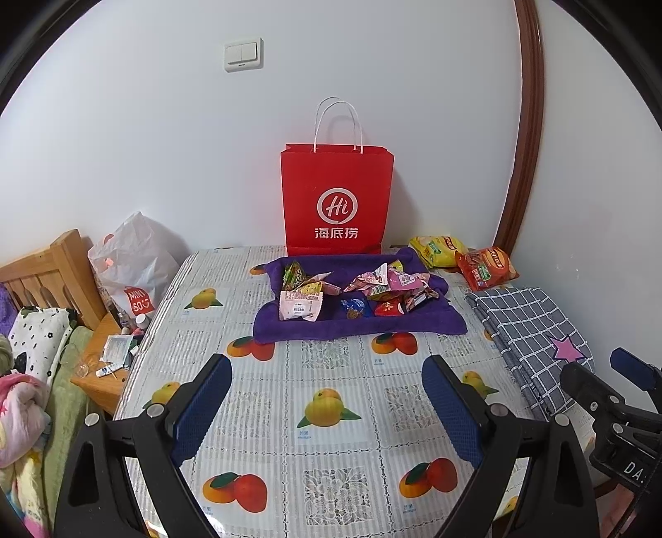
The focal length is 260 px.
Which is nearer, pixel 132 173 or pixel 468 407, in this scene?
pixel 468 407

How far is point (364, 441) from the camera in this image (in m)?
0.288

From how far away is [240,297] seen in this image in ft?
1.674

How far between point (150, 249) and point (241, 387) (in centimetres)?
44.6

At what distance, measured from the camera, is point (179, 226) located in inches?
24.48

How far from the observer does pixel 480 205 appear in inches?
26.01

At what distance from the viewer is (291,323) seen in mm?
412

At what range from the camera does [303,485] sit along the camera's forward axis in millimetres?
238

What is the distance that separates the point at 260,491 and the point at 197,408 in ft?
0.833

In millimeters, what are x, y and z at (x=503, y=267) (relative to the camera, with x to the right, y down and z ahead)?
(466, -52, 554)

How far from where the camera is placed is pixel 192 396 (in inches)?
2.98

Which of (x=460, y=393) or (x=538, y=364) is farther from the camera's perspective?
(x=538, y=364)

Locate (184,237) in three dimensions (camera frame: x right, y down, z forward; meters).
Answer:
(-0.413, -0.144, 0.644)

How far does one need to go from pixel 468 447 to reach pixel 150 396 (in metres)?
0.425

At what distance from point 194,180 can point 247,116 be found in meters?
0.212

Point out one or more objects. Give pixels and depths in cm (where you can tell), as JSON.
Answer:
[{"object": "red chip bag", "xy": [485, 266], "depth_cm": 54.7}, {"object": "yellow chip bag", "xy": [437, 249], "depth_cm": 60.2}, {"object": "wooden headboard", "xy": [50, 277]}, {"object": "pink star", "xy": [567, 349]}, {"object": "red paper bag", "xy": [337, 199], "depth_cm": 50.4}, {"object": "white plastic bag", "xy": [133, 264], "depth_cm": 50.6}]

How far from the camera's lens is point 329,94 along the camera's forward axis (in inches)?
18.09

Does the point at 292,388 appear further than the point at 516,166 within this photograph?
No
